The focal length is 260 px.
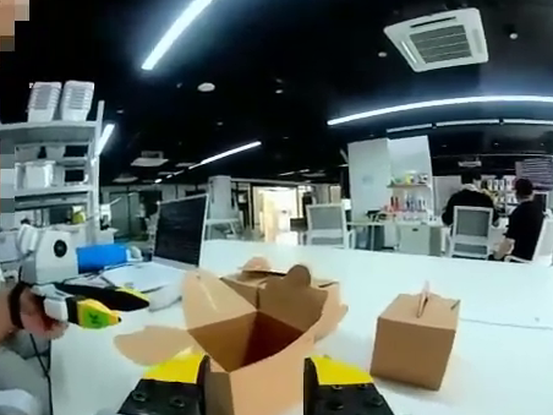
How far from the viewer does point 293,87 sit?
3.330 metres

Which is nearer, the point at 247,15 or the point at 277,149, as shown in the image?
the point at 247,15

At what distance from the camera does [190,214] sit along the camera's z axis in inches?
32.49

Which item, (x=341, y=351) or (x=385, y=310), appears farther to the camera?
(x=341, y=351)

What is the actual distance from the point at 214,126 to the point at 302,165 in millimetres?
2019

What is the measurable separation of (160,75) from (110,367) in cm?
333.6

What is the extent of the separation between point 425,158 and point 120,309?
434.5 cm

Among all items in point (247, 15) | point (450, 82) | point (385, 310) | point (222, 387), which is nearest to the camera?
point (222, 387)

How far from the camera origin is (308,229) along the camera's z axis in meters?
3.023

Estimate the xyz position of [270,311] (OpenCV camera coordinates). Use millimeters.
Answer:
(-5, 122, 287)

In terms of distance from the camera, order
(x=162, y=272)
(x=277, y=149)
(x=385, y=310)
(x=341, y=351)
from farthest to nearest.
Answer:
(x=277, y=149), (x=162, y=272), (x=341, y=351), (x=385, y=310)

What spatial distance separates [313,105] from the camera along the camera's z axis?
3888 millimetres

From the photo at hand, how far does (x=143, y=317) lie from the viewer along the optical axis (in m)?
0.438

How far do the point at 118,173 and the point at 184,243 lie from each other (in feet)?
17.677

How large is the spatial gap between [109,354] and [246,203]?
16.749 feet

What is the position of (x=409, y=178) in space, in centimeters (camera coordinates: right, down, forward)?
(210.6, -51.0, 370.5)

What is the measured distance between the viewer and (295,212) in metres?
5.447

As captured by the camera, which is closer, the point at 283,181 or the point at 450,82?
the point at 450,82

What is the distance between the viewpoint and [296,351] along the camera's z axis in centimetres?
20.8

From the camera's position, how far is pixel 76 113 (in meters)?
1.685

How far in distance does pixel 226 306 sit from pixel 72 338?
31.7 cm

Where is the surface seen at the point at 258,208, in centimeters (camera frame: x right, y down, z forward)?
(-36.9, 2.4, 539.7)

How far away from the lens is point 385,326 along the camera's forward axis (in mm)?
251
